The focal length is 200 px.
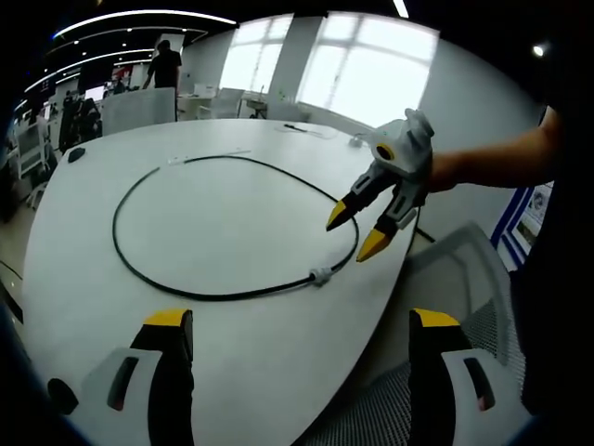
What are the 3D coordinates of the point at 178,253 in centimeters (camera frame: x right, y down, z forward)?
(-17.0, 3.9, 23.6)

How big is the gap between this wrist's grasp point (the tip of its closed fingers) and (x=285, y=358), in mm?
101

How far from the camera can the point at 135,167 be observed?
36.9 centimetres

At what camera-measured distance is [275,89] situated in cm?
285.9

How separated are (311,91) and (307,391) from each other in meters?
3.303

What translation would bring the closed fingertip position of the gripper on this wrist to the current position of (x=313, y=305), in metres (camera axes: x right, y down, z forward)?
(0.013, 0.044, 0.123)

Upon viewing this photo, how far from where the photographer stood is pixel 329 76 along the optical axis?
229.7 centimetres

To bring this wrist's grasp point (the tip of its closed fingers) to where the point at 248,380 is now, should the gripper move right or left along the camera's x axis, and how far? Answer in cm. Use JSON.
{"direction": "left", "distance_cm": 5.4}

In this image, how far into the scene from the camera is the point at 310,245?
1.083 ft

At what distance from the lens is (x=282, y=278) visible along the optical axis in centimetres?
26.1

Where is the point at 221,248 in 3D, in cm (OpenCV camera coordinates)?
(-11.5, 3.3, 26.9)

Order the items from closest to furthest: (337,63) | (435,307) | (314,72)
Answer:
(435,307)
(337,63)
(314,72)

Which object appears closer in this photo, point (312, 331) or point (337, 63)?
point (312, 331)

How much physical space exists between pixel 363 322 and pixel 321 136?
1.324m

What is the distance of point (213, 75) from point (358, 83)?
3.895 meters

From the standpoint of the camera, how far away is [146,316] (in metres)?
0.151

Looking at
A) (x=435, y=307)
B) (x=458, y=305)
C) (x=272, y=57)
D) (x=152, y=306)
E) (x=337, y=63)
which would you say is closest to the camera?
(x=152, y=306)

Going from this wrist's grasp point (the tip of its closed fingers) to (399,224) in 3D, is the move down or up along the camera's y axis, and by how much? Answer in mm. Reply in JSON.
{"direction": "up", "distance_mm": 60}

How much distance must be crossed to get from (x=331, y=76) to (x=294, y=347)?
10.370ft

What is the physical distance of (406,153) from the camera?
19.4 cm

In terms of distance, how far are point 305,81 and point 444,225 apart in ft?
9.636

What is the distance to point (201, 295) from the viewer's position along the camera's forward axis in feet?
0.650

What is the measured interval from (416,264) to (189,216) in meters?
0.455

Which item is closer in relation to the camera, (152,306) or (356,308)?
(152,306)

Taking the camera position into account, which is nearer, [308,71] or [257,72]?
[308,71]

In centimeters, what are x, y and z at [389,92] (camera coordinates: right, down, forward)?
(115.1, -172.1, 192.6)

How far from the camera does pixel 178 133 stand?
65.8 cm
